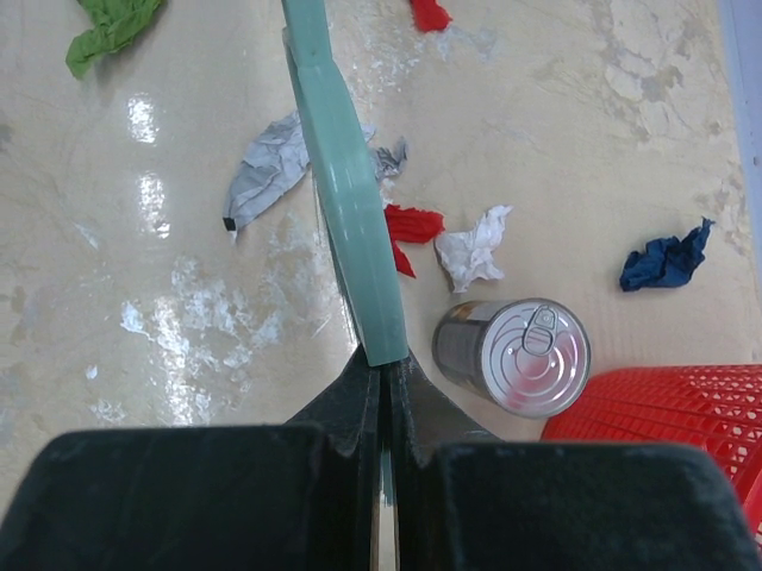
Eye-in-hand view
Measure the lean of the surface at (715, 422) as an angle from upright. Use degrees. 8
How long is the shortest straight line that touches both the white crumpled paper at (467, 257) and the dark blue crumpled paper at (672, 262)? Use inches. 4.2
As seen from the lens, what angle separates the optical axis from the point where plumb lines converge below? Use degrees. 9
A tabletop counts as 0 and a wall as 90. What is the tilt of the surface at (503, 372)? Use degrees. 3
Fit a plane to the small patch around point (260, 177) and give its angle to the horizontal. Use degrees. 9
